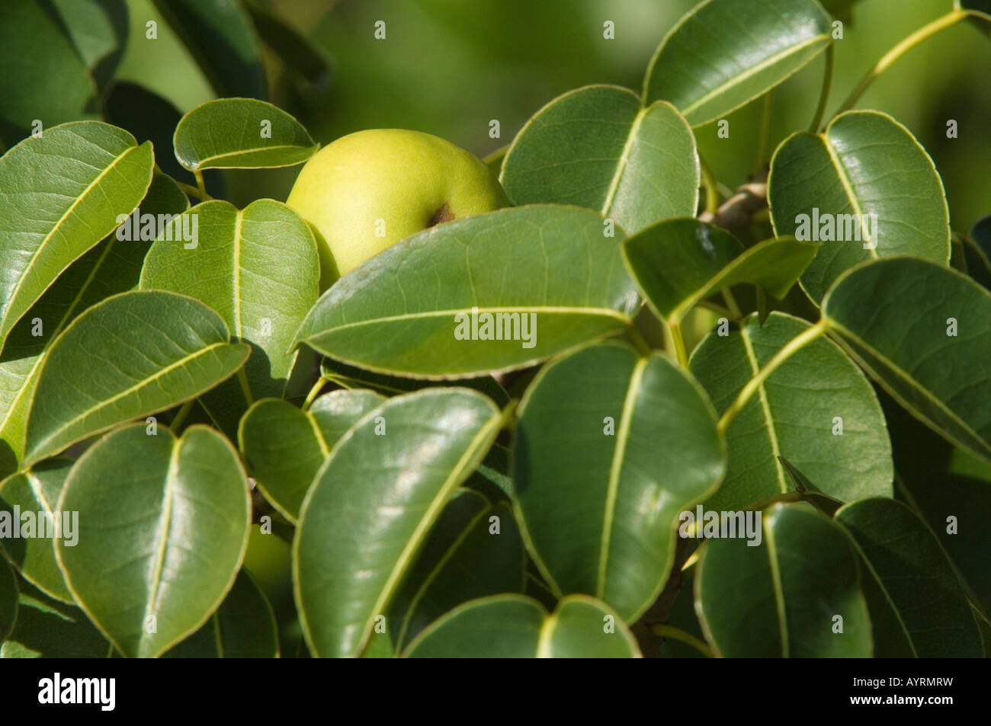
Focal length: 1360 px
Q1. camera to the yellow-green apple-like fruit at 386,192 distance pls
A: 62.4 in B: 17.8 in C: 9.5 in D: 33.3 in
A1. C

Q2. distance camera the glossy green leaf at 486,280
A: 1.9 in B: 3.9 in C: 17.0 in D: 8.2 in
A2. D

